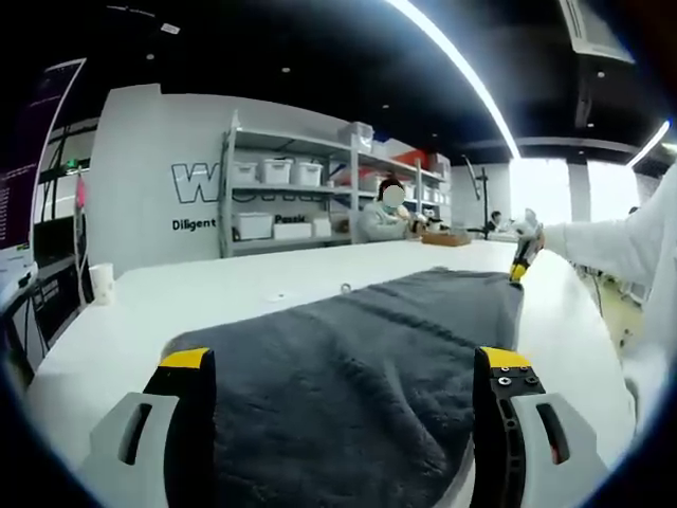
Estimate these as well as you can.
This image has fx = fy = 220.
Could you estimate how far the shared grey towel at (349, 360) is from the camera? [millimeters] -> 222 millimeters
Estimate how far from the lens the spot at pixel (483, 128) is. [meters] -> 3.226 meters
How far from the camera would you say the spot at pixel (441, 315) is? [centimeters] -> 32.3 centimeters
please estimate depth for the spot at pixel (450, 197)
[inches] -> 185.3 inches
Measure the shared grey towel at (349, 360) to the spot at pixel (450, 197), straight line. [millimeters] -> 5322 millimeters
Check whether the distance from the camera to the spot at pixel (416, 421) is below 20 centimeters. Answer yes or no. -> Yes
